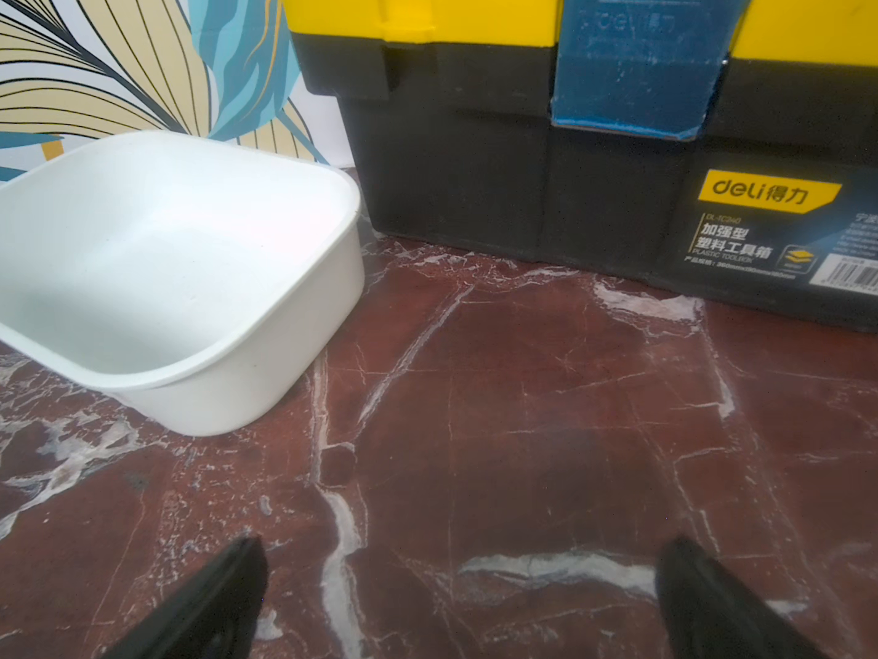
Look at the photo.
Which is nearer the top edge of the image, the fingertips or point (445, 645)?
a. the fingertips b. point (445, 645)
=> a. the fingertips
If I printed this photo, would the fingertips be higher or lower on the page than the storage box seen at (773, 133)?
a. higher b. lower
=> b. lower
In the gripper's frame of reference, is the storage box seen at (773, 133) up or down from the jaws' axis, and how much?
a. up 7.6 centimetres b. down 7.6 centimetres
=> a. up 7.6 centimetres
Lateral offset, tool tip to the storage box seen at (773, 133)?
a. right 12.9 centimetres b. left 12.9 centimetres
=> a. right 12.9 centimetres
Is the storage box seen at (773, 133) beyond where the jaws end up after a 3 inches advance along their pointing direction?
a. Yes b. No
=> a. Yes
